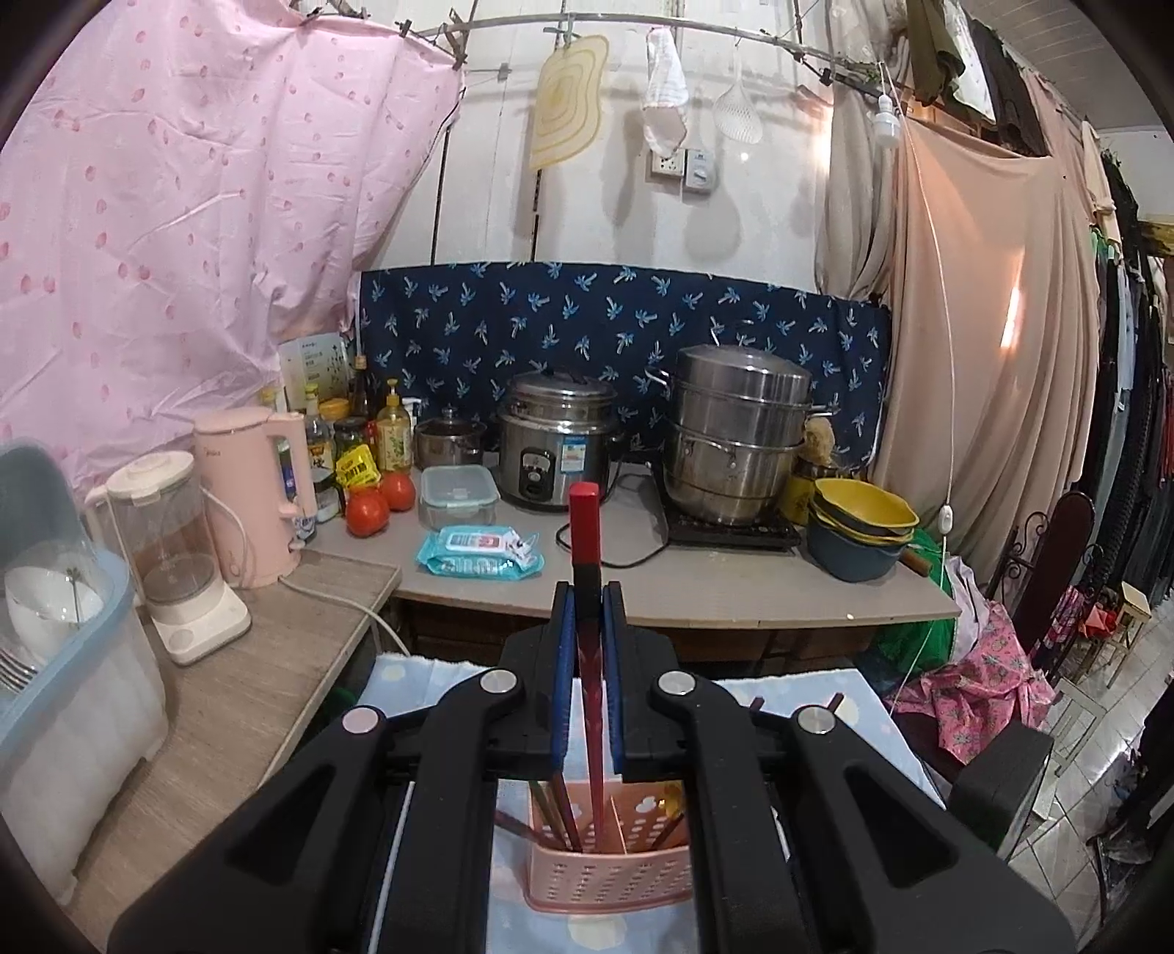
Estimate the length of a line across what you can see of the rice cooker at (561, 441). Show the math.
True size ≈ 22.0 cm
Edge pixels: (500, 437), (608, 445)
Apparent size = √((608 - 500)² + (445 - 437)²) = 108 px
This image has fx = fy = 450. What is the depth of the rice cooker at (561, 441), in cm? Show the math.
Depth = focal length · true size / apparent size = 450 · 22.0 / 108 = 91.7 cm
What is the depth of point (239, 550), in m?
0.488
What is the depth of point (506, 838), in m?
0.310
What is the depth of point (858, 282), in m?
0.993
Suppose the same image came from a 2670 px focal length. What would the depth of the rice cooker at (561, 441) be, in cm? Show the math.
Depth = focal length · true size / apparent size = 2670 · 22.0 / 108 = 543.9 cm
